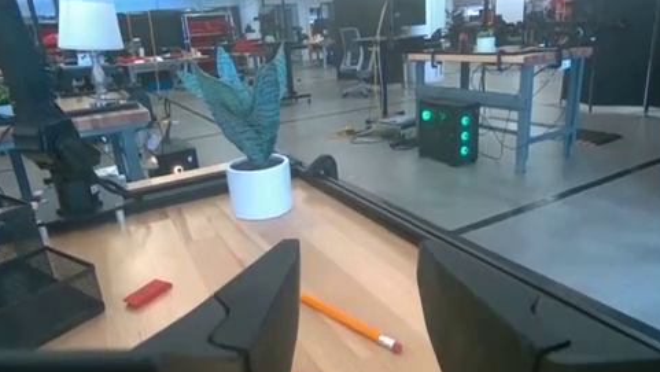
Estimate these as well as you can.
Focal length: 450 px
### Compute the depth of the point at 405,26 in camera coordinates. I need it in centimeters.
Measured from the camera, the point at 405,26 is 421.8 centimeters away.

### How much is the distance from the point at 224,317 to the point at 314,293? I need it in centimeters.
The segment joining the point at 224,317 and the point at 314,293 has a length of 40.9 centimeters.

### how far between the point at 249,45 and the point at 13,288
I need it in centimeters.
The distance of the point at 249,45 from the point at 13,288 is about 466.9 centimeters.

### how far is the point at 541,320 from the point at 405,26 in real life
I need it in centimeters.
Straight-line distance, the point at 405,26 to the point at 541,320: 446.9 centimeters.

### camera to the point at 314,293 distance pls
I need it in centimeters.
The point at 314,293 appears at a camera distance of 46.5 centimeters.

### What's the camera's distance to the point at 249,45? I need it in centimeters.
From where the picture was taken, the point at 249,45 is about 482.0 centimeters away.

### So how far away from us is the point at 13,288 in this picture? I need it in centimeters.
The range from the camera to the point at 13,288 is 47.1 centimeters.

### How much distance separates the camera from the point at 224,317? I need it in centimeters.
The point at 224,317 has a depth from the camera of 6.7 centimeters.

